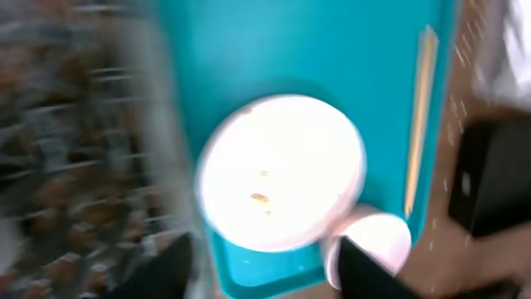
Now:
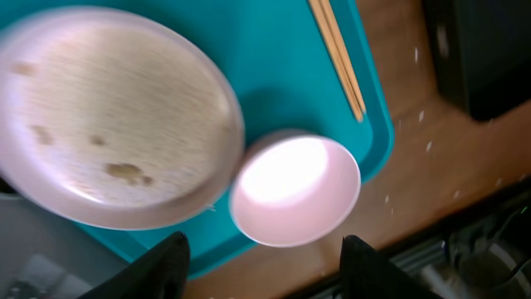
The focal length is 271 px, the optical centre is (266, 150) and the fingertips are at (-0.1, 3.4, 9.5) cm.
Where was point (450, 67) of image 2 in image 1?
[466, 200]
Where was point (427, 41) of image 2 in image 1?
[454, 179]
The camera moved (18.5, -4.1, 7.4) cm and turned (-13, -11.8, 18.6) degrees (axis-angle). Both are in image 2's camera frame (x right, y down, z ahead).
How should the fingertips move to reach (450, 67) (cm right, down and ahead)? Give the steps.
Match in image 1: (466, 200)
Lens distortion: small
With the camera's turn undone = (466, 200) rotated by (13, 11.8, -18.6) degrees = (569, 51)
Shift in x = 569 − 450 = 119 px
Pixels from centre = 569 − 266 = 303 px
Depth = (focal length × move right − pixels from centre × move ahead) / shift = (271 × 18.5 − 303 × 7.4) / 119 = (5013.5 − 2242.2) / 119 = 2771.3 / 119 = 23.3 cm
Right of the camera ≈ 16.1 cm
Down from the camera ≈ -7.2 cm
From the fingertips = (right, down, depth) − fingertips = (16.1, -7.2, 23.3) − (-0.1, 3.4, 9.5) = (16.2, -10.6, 13.8) cm
Between the fingers? no
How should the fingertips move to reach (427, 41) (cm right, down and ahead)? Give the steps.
Match in image 1: (454, 179)
Lens distortion: small
With the camera's turn undone = (454, 179) rotated by (13, 11.8, -18.6) degrees = (548, 31)
Shift in x = 548 − 427 = 121 px
Pixels from centre = 548 − 266 = 282 px
Depth = (focal length × move right − pixels from centre × move ahead) / shift = (271 × 18.5 − 282 × 7.4) / 121 = (5013.5 − 2086.8) / 121 = 2926.7 / 121 = 24.2 cm
Right of the camera ≈ 14.6 cm
Down from the camera ≈ -9.8 cm
From the fingertips = (right, down, depth) − fingertips = (14.6, -9.8, 24.2) − (-0.1, 3.4, 9.5) = (14.7, -13.2, 14.7) cm
Between the fingers? no
